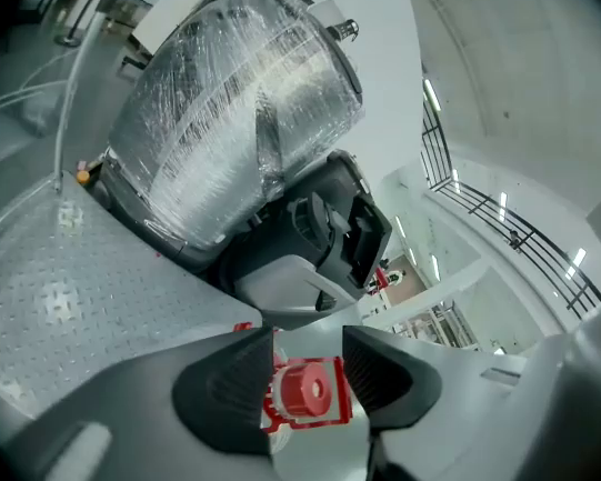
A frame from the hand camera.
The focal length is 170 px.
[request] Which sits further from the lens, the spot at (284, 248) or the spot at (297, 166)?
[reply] spot at (284, 248)
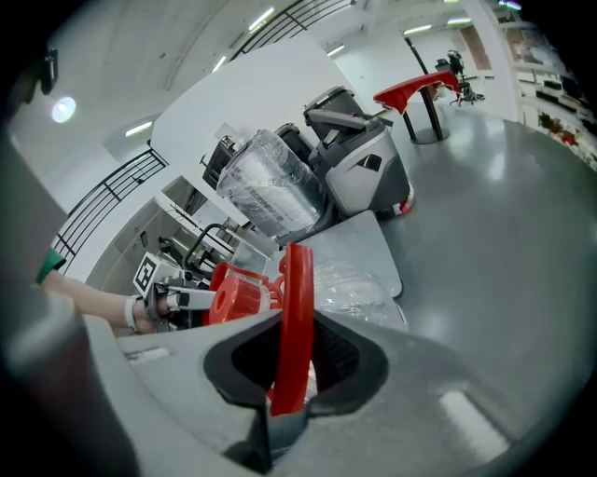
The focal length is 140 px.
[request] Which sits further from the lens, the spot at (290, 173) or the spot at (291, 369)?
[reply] spot at (290, 173)
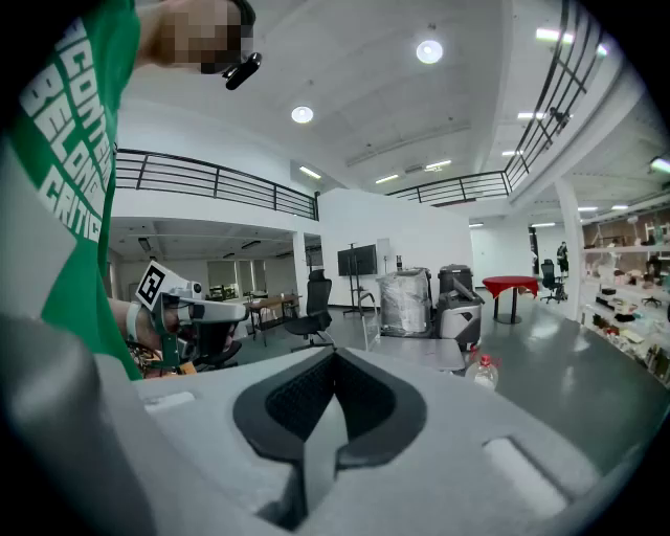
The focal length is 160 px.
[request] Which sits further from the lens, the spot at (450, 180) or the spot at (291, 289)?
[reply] spot at (291, 289)
